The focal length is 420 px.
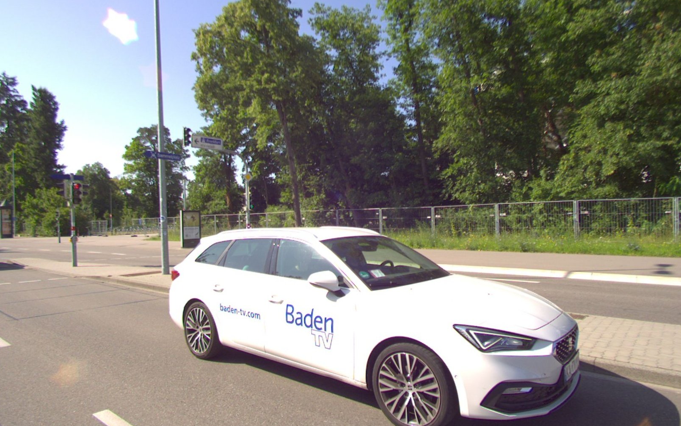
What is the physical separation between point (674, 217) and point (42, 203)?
7293cm

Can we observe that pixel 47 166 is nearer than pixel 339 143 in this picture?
No

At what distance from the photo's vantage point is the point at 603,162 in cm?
1971

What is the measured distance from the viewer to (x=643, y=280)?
36.0 feet

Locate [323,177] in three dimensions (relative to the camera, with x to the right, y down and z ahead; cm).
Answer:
(-121, -252, 3050)

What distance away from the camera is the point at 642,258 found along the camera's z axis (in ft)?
47.8

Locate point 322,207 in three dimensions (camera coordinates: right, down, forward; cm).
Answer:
(-137, -37, 3182)

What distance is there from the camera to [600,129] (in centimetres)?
2021

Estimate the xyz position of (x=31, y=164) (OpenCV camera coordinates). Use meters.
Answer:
(-50.99, -7.80, 68.19)

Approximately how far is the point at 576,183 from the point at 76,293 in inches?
833

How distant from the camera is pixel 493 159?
23706mm

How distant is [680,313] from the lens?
710 centimetres

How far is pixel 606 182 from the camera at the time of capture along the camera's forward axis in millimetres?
21157

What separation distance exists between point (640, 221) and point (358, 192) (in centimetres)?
1527

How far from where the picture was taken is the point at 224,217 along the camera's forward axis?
40.1 metres

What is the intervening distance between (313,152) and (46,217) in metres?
48.6

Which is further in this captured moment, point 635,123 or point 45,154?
point 45,154

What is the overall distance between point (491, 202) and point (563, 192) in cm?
443

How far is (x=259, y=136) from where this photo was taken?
32507 millimetres

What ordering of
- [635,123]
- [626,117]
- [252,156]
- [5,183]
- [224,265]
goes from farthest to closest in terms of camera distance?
[5,183] > [252,156] > [626,117] > [635,123] > [224,265]

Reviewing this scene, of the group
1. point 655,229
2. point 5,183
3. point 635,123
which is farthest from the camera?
point 5,183

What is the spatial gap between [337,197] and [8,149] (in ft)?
239

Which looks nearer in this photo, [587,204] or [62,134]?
[587,204]
